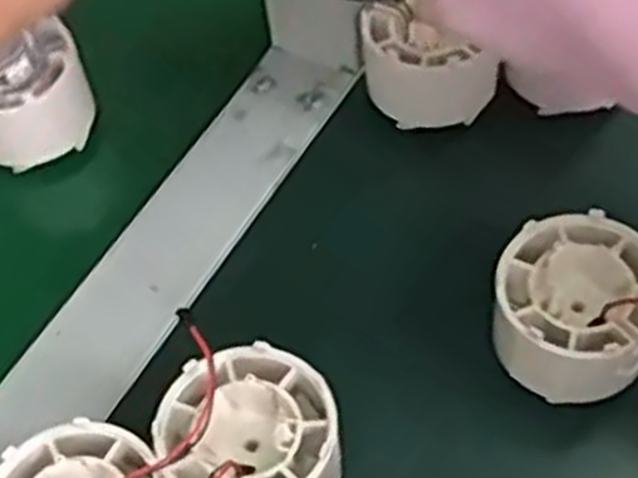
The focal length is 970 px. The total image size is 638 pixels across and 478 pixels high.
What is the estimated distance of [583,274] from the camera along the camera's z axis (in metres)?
0.306

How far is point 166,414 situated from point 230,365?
0.024m

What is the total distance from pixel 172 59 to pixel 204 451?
19.3 cm

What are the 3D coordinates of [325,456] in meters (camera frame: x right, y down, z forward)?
(0.002, 0.061, 0.268)

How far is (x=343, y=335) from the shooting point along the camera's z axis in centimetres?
41.1

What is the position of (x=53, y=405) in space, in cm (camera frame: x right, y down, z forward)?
(-8.8, 5.6, 32.4)

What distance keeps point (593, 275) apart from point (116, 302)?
166 millimetres

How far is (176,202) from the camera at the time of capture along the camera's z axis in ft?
1.225

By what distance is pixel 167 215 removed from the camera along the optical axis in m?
0.370

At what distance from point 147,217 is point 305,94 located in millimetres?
82

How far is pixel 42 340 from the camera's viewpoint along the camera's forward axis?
1.126 feet

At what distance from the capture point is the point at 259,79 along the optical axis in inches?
16.10

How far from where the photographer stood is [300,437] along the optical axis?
0.276 meters

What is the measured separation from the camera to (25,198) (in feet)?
1.351

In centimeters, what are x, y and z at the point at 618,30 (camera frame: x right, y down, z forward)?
(7.4, -5.1, 24.4)

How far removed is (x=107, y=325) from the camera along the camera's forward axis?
1.130 ft
